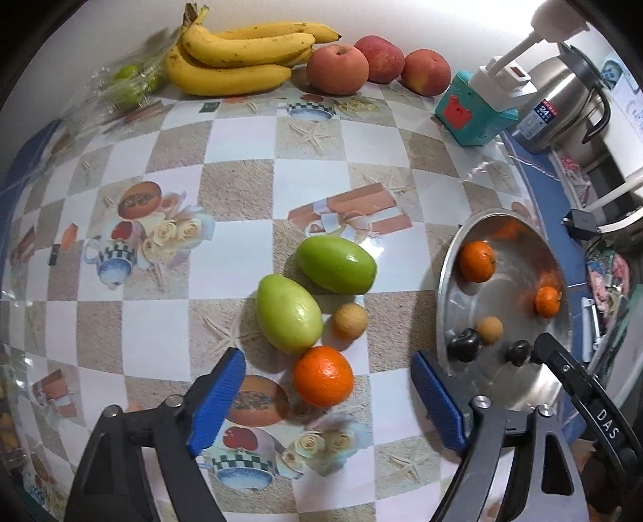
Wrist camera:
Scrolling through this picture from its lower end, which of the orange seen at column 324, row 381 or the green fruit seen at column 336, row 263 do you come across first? The orange.
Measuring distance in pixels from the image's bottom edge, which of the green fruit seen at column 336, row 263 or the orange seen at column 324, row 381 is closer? The orange.
